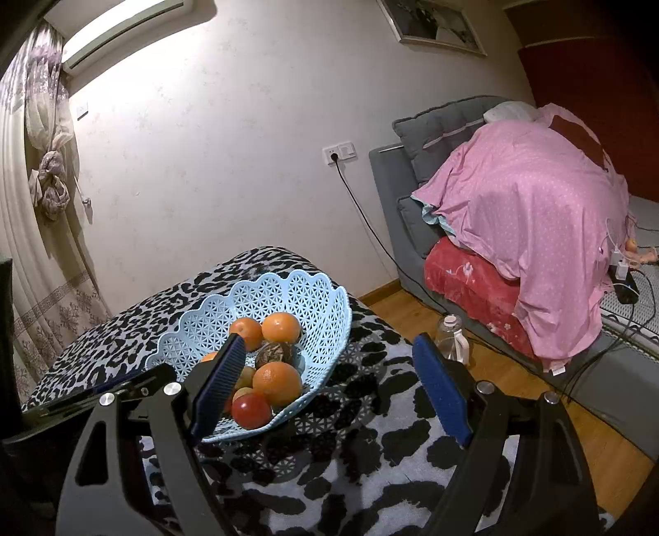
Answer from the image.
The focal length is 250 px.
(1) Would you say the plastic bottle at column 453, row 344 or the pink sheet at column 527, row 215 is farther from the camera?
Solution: the plastic bottle
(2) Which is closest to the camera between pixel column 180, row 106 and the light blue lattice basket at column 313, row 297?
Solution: the light blue lattice basket at column 313, row 297
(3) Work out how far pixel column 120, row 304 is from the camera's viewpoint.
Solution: ~1062 millimeters
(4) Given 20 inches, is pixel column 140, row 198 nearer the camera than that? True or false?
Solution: false
